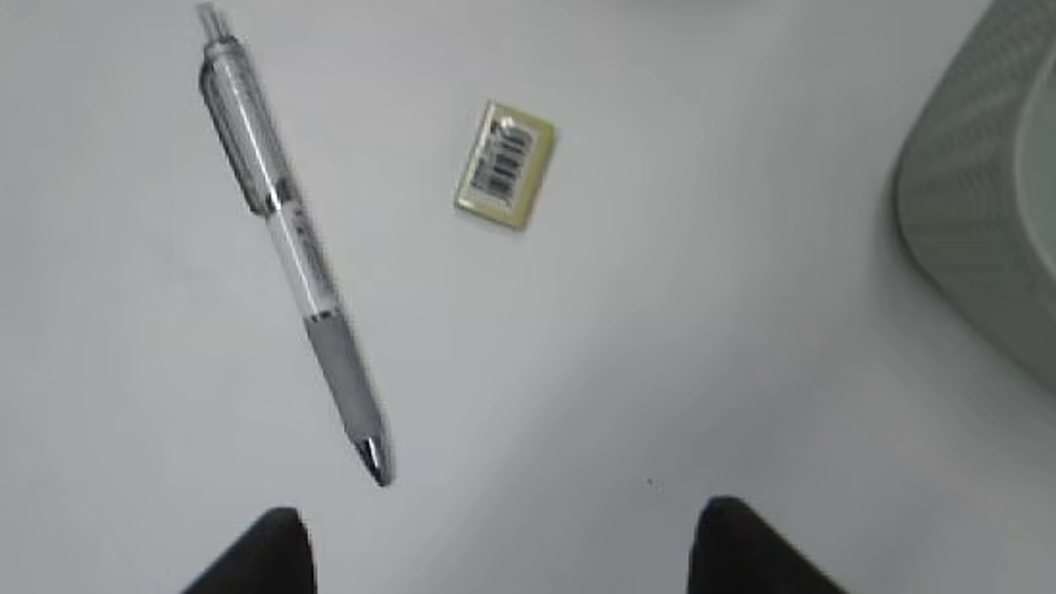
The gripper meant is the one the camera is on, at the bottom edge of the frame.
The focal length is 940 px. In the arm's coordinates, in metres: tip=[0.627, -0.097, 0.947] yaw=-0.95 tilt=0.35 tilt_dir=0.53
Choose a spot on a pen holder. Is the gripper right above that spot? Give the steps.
Pen holder: pixel (1014, 166)
Where the gripper would land: (478, 424)
Error right in the picture ≈ 0.118 m
Error up in the picture ≈ 0.067 m
Picture right, in the arm's axes = (cos(yaw), sin(yaw)) = (cos(-0.95), sin(-0.95)) = (0.582, -0.813)
Picture up, in the arm's axes = (-sin(yaw), cos(yaw)) = (0.813, 0.582)
Move = error right * picture right + error up * picture up = 0.118 * (0.582, -0.813) + 0.067 * (0.813, 0.582) = (0.123, -0.057) m
Target = tip + move = (0.627, -0.097) + (0.123, -0.057) = (0.750, -0.154) m
Length of the move = sqrt(0.123^2 + (-0.057)^2) = 0.136 m
Lined up (within 0.02 m)? 0.136 >= 0.02, so no
